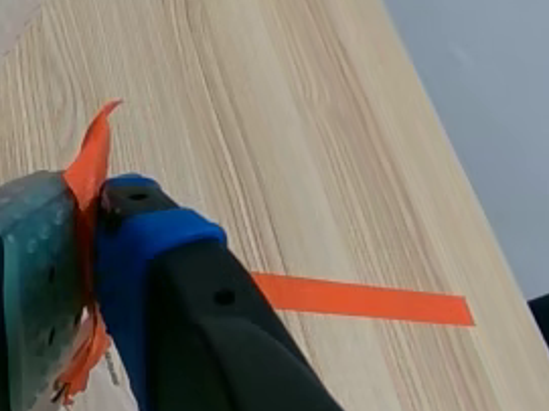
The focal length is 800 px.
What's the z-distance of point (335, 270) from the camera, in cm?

Approximately 44.1 cm.

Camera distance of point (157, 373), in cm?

About 10.5 cm from the camera.

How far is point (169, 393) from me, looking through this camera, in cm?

About 10.0 cm.

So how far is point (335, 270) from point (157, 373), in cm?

They're about 33.9 cm apart.

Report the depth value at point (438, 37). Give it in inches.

It's about 39.3 in away.

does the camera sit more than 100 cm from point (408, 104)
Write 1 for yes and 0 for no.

0

